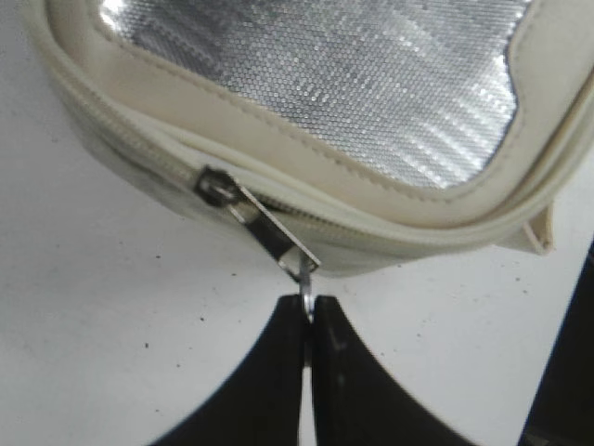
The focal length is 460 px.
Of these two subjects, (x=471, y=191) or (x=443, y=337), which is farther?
(x=443, y=337)

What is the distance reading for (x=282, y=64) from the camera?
4.42 inches

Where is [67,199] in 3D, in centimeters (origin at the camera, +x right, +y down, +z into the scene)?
(-11.3, -0.4, 22.5)

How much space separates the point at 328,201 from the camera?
10.9 centimetres

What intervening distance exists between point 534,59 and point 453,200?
0.049 meters

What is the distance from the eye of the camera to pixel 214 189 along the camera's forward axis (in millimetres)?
102

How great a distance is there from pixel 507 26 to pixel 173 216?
0.170 meters

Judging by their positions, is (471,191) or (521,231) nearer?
(471,191)

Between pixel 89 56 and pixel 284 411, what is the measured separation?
0.080 metres

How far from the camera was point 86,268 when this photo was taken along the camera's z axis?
8.82 inches

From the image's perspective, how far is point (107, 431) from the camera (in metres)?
0.219

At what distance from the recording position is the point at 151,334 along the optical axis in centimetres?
22.7

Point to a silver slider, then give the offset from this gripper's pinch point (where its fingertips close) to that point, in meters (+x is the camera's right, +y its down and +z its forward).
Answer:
[218,185], offset (-0.020, -0.037, -0.019)

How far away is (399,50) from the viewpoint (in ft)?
0.394

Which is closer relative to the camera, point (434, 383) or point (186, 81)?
point (186, 81)

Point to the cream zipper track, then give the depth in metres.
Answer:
(139, 153), 0.100 metres

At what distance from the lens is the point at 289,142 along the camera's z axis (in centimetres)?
11.0

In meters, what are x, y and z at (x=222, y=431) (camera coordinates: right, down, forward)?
(-0.010, 0.031, 0.064)

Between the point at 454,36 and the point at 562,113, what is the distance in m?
0.039
